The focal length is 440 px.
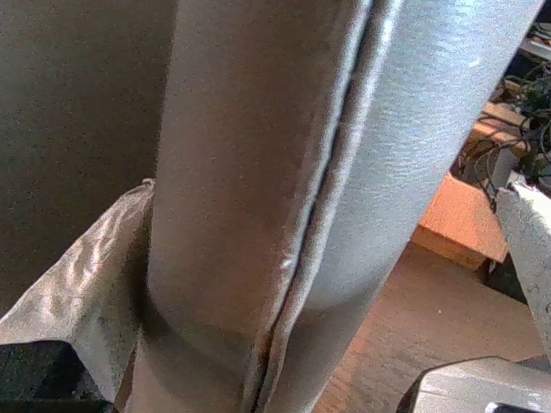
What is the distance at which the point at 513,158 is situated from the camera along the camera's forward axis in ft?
2.87

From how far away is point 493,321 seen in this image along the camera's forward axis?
0.84 meters

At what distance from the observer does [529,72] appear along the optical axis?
105.5 cm

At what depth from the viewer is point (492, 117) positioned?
0.93 metres

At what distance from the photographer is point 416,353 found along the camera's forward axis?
2.599 ft

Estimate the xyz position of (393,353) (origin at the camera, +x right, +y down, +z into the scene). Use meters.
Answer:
(0.222, 0.278, 0.795)

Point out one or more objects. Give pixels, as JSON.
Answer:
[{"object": "backrest", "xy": [272, 194]}]

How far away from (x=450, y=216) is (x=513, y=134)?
0.754 feet

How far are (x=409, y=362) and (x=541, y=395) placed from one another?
287mm

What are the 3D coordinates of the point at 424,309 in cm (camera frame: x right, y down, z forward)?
(29.7, 20.7, 84.5)

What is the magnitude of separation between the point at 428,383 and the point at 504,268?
0.46m

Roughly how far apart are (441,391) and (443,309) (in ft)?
1.21

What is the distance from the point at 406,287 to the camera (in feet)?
2.89

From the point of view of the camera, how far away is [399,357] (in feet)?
2.60

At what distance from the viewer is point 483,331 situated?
0.82 m
